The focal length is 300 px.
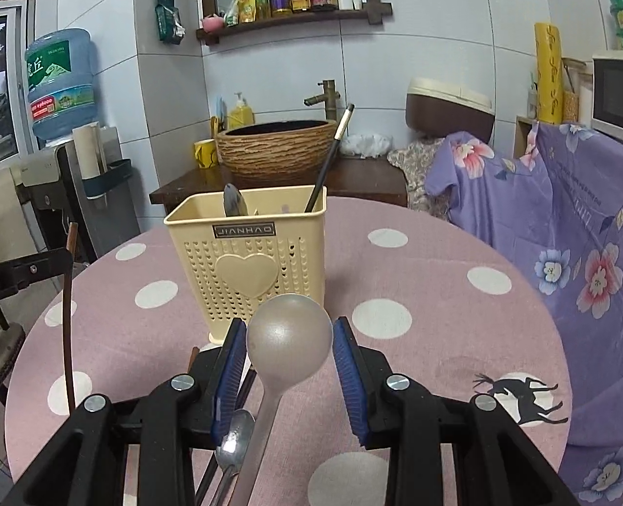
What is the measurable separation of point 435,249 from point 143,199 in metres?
0.99

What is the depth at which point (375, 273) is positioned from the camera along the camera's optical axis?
42.4 centimetres

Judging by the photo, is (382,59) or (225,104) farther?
(225,104)

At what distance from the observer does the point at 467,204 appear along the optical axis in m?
0.62

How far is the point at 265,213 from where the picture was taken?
0.30 m

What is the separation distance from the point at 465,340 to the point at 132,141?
3.588ft

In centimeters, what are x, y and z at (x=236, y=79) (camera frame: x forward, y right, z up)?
(107.1, -29.9, 72.3)

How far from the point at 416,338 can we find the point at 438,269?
0.15m

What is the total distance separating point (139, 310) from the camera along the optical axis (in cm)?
37.3

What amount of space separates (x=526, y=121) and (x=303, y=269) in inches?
43.68

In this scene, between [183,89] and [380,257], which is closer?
[380,257]

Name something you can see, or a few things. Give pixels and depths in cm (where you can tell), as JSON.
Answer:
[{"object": "grey ladle-like spoon", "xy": [289, 337], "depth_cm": 11.8}, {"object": "small metal spoon", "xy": [235, 437]}]

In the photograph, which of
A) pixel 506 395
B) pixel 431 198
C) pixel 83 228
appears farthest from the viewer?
pixel 83 228

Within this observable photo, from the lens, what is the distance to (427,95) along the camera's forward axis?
30.35 inches

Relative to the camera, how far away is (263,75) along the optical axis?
104.6 centimetres

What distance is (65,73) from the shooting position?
581 mm

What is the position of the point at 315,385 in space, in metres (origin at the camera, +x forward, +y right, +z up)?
(0.269, 0.006, -0.127)

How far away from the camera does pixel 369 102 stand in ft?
3.37
